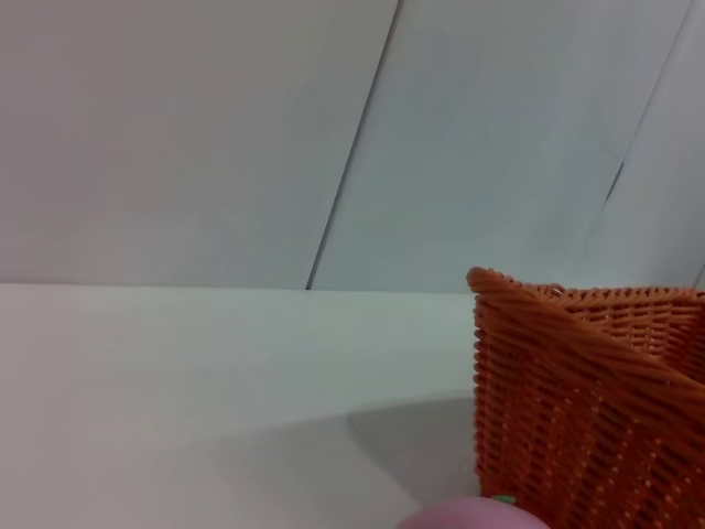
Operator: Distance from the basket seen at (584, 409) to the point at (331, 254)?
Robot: 32.0 cm.
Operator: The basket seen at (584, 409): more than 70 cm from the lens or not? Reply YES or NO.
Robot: NO.
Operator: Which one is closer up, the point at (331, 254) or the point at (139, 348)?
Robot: The point at (139, 348).
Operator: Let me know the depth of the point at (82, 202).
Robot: 45.8 cm.
